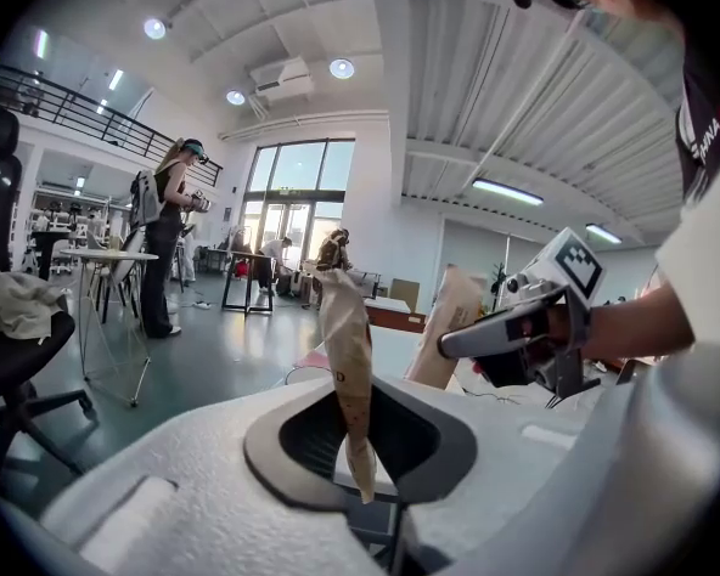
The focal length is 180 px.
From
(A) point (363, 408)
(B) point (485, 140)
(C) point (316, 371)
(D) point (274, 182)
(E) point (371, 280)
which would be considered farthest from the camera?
(D) point (274, 182)

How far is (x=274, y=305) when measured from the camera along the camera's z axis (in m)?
2.630

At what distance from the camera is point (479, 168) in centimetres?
192.6

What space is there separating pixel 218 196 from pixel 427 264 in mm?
6068

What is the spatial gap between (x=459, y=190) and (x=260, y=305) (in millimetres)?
3930

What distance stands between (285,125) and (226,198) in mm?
2601

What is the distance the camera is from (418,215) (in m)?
3.720

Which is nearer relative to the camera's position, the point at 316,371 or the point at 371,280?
the point at 316,371

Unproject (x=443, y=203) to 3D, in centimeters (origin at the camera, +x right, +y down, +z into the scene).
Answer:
(183.4, -186.1, 363.4)

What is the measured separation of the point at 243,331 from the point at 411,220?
11.911ft

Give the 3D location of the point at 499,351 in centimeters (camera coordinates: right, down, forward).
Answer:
(12.4, 5.7, 13.6)

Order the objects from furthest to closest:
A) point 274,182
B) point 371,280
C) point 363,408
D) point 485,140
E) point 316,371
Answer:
point 274,182, point 371,280, point 485,140, point 316,371, point 363,408

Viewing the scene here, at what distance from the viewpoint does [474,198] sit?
313.2 centimetres

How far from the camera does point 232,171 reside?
4.236 meters

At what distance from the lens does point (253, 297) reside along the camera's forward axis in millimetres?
2727

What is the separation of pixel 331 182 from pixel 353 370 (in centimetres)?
494.0

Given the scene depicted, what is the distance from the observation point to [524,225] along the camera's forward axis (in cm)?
341.6

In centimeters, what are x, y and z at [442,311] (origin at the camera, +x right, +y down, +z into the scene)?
(8.3, 2.4, 17.6)

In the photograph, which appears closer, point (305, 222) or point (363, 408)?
point (363, 408)

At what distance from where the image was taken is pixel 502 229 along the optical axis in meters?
3.531

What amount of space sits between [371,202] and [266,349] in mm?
3529

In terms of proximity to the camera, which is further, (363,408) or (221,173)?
(221,173)

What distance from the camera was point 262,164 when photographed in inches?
172.43
